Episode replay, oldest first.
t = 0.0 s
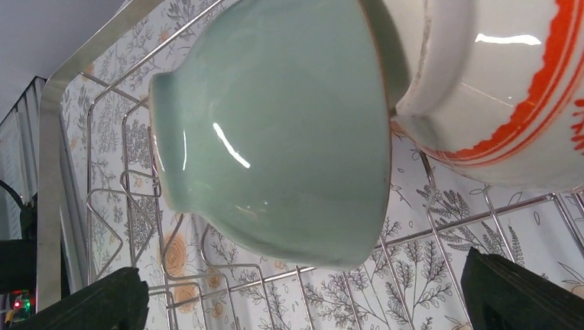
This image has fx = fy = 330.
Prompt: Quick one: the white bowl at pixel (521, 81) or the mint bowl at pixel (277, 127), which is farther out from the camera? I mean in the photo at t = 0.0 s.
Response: mint bowl

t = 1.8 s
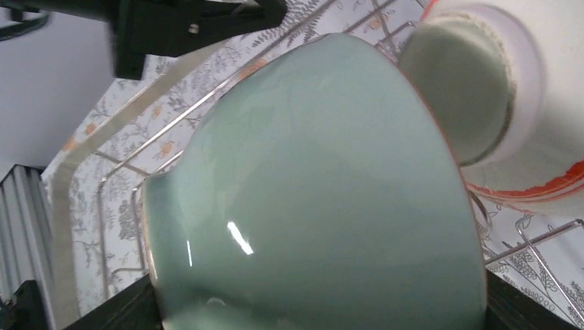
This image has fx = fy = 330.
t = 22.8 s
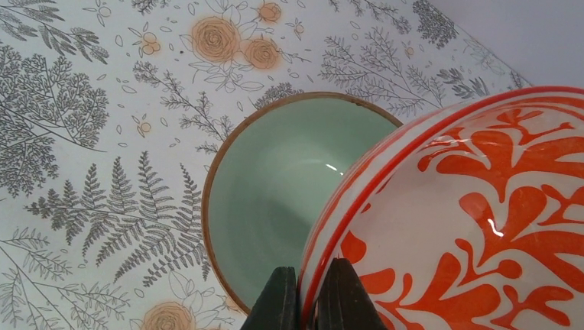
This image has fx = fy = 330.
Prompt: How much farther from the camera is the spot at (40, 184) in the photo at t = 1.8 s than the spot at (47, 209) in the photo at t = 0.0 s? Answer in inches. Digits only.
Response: 11.0

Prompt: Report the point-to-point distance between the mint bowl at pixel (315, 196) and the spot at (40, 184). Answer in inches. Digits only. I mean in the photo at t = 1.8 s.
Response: 23.6

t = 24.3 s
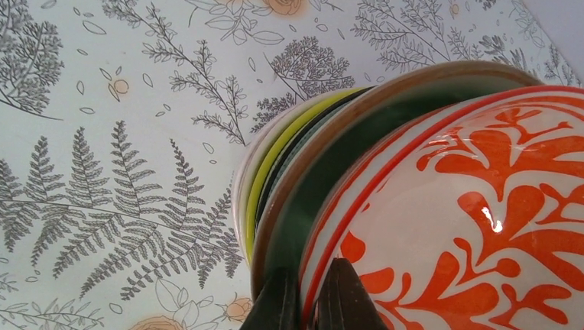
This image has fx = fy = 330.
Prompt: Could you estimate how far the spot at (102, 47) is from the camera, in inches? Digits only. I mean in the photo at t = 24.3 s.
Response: 7.0

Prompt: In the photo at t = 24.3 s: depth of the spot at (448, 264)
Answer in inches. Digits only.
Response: 5.3

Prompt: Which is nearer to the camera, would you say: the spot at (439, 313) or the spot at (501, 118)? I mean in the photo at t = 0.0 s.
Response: spot at (501, 118)

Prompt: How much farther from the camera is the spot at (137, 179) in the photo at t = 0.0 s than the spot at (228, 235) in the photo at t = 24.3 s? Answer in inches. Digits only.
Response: 5.9

